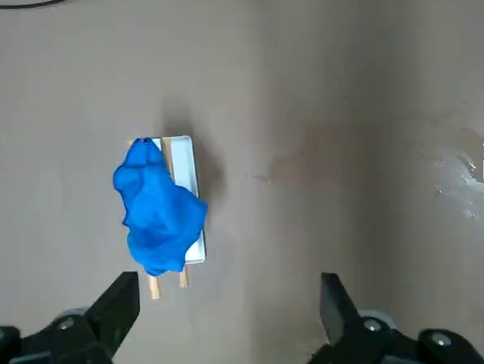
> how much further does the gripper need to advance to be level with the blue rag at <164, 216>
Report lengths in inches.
10.7 in
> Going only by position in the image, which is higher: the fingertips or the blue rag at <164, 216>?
the blue rag at <164, 216>
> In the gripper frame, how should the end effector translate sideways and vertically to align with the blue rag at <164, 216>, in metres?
0.112 m left; 0.040 m down
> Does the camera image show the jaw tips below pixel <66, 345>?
no
